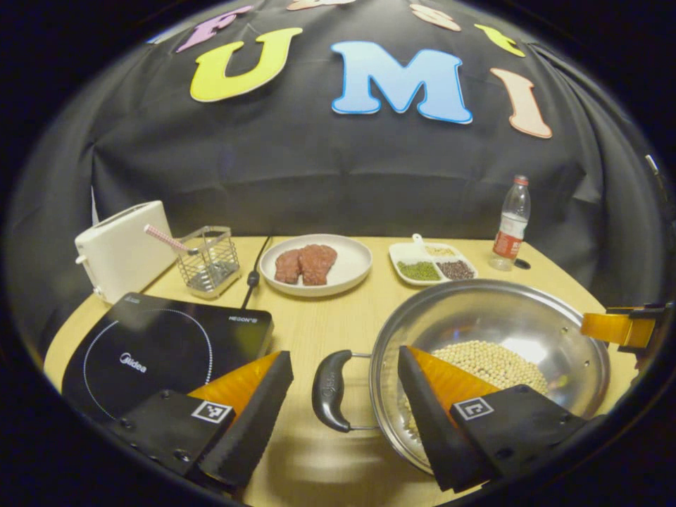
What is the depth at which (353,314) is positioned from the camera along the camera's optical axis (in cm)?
33.4

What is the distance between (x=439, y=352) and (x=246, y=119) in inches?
26.77

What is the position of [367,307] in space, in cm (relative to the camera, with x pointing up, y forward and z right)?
(-9.8, 34.8, 4.8)

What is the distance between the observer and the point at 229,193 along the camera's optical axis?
551mm

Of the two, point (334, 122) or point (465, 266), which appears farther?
point (334, 122)

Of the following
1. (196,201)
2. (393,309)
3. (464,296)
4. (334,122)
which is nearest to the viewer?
(464,296)

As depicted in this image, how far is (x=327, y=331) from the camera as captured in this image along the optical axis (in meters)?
0.302

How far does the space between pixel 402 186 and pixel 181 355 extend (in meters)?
0.578

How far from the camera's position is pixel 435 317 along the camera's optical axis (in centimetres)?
23.9

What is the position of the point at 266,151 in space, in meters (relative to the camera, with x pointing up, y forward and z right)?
(0.295, 0.497, -0.181)

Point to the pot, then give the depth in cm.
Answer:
(508,324), 22.6 cm

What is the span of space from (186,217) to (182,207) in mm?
39

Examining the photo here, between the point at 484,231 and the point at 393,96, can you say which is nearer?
the point at 393,96

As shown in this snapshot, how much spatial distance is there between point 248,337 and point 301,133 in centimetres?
50.9

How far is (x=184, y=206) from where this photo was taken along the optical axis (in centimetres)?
56.5

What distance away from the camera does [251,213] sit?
57.9cm

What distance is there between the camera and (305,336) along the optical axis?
0.960 feet

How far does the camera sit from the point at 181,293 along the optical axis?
37.1cm
